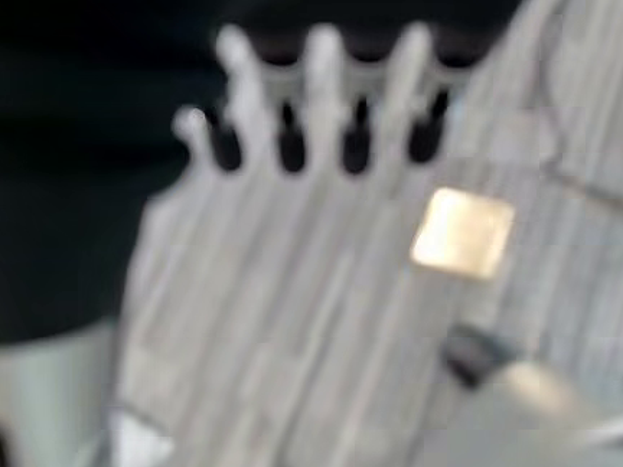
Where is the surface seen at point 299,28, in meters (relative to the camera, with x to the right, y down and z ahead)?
(-0.003, -0.046, 0.103)

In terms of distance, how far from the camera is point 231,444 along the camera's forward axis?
1.972ft

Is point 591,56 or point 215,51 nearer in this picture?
point 215,51

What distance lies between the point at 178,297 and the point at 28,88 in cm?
65.2

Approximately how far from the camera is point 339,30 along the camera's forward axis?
0.103m

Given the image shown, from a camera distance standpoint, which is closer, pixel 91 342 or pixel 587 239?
pixel 91 342

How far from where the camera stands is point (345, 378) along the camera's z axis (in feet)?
1.833

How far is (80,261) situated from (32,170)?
0.107 ft

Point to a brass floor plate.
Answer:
(463, 234)

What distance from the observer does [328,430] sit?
549mm

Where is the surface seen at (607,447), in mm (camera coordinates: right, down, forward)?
(93, 67, 137)

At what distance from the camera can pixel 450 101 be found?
0.137 meters

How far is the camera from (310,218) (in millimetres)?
655

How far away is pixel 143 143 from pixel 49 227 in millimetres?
29

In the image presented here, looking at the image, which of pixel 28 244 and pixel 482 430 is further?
pixel 482 430

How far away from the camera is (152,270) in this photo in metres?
0.733

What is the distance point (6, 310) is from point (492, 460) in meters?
0.153

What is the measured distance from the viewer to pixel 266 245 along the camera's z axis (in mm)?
670
